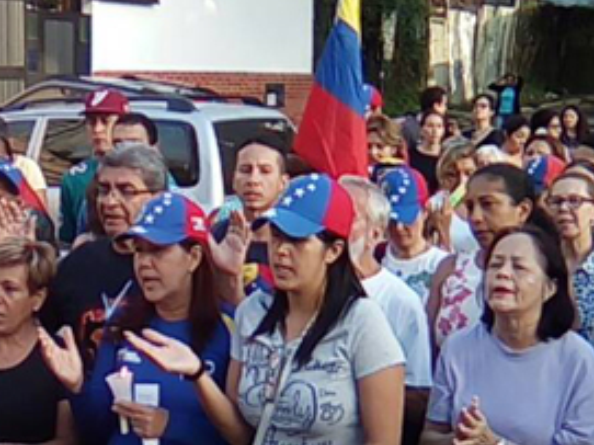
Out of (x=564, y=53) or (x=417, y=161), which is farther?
(x=564, y=53)

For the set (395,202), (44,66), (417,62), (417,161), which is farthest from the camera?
(417,62)

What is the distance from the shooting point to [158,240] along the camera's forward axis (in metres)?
3.30

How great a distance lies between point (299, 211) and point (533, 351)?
0.82m

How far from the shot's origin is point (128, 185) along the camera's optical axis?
4.17 meters

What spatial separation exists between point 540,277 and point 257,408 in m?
0.91

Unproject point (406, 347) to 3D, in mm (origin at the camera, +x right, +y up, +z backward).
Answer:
(350, -401, -3670)

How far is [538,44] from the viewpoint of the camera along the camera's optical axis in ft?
108

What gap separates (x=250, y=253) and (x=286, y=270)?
1301 mm

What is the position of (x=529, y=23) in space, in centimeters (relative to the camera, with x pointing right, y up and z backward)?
(660, 569, -3237)

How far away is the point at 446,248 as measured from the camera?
207 inches

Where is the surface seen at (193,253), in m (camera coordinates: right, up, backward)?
(-0.31, -0.09, -3.40)

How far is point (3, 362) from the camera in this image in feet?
11.3

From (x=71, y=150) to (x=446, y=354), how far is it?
5.68 metres

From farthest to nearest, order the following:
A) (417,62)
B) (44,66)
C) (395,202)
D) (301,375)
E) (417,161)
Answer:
1. (417,62)
2. (44,66)
3. (417,161)
4. (395,202)
5. (301,375)

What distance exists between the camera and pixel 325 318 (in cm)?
312

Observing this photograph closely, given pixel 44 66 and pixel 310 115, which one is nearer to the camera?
pixel 310 115

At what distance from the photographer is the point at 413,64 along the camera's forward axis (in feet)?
88.0

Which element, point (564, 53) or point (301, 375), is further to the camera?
point (564, 53)

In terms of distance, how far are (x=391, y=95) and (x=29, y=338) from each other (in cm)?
2314

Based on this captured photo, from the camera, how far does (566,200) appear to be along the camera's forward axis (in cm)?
436

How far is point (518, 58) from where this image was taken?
3224cm

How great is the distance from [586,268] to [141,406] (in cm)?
192
